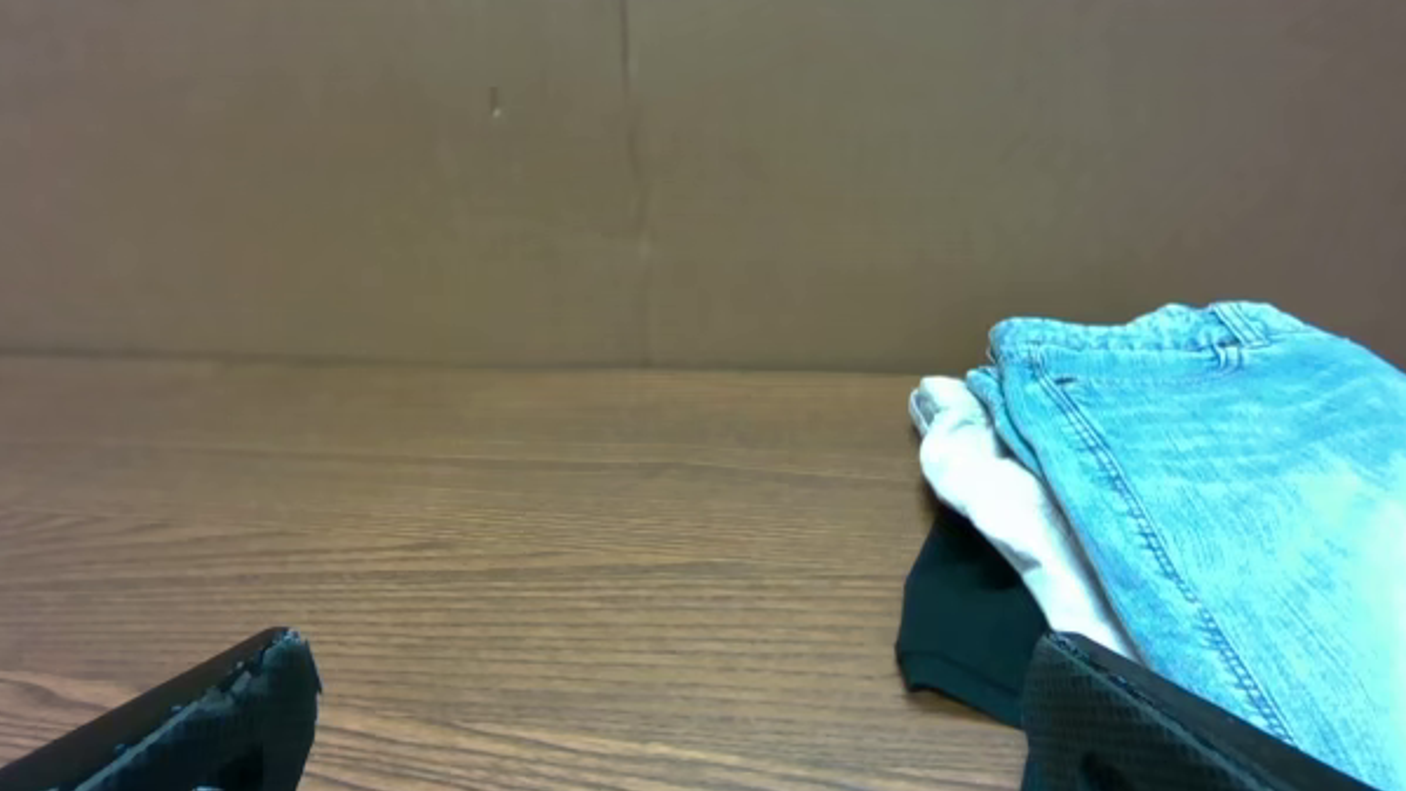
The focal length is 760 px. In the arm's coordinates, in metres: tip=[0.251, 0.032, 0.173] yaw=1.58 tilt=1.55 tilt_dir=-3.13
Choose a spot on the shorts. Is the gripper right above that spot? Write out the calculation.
Shorts: at (1240, 491)
Where the gripper would land: below the image
Offset right in the image ≈ 0.237 m
Offset up in the image ≈ 0.202 m
Image right, in the arm's axes = (cos(yaw), sin(yaw)) = (cos(1.58), sin(1.58)) = (-0.009, 1.000)
Image up, in the arm's axes = (-sin(yaw), cos(yaw)) = (-1.000, -0.009)
Move = offset right × image right + offset up × image up = 0.237 × (-0.009, 1.000) + 0.202 × (-1.000, -0.009) = (-0.204, 0.235) m
Goal = tip + move = (0.251, 0.032) + (-0.204, 0.235) = (0.047, 0.267) m
Distance to move = √((-0.204)² + 0.235²) = 0.311 m
Lined up (within 0.02 m)? 0.311 ≥ 0.02, so no
